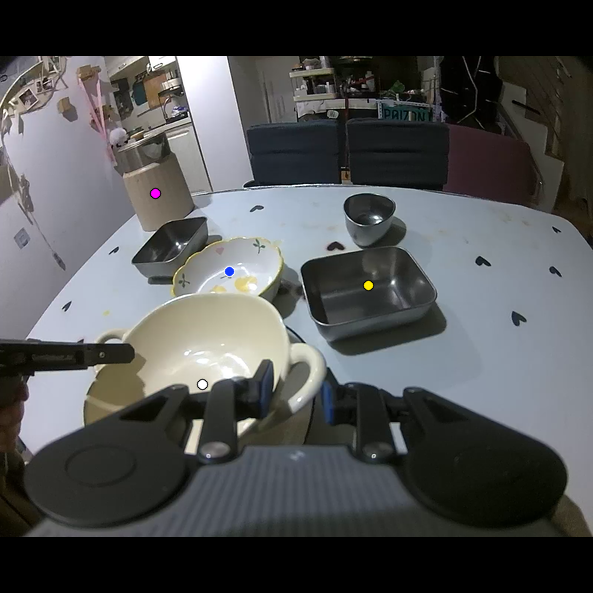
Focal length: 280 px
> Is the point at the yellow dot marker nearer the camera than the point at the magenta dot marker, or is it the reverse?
point at the yellow dot marker
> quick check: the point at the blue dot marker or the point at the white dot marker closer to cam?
point at the white dot marker
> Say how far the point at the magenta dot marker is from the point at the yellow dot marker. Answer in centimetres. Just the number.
51.2
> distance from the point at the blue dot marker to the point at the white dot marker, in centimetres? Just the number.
26.3
